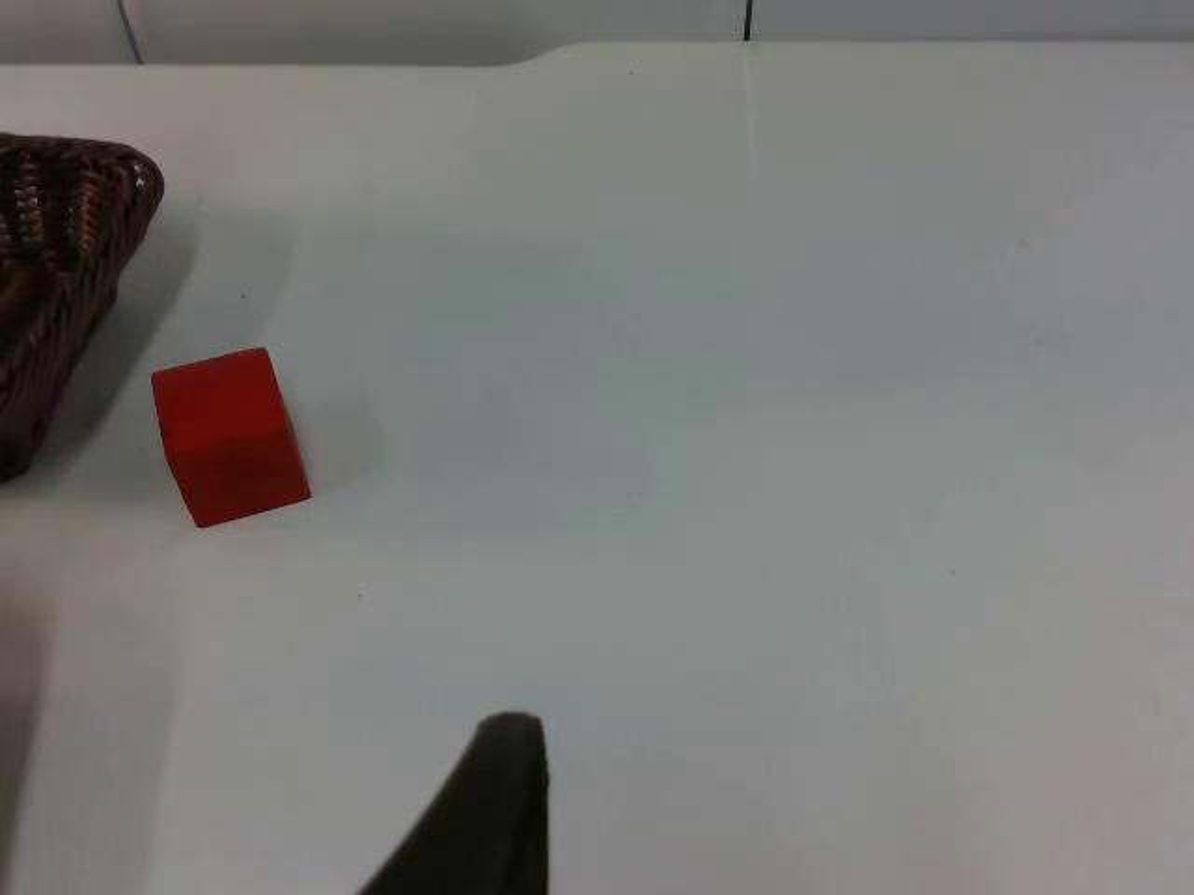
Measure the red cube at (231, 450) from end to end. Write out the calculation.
Real size ≈ 6.8 cm
Endpoints: (205, 360), (250, 516)
Size in pixels = sqrt((250 - 205)^2 + (516 - 360)^2) = 162 px
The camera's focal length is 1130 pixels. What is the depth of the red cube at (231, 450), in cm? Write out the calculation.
Distance = focal length * real size / size in pixels = 1130 * 6.8 / 162 = 47.4 cm
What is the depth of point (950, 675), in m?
0.436
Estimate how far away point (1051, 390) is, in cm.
53.1
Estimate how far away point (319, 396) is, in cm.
53.6
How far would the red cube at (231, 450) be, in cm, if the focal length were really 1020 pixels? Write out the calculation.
Distance = focal length * real size / size in pixels = 1020 * 6.8 / 162 = 42.8 cm
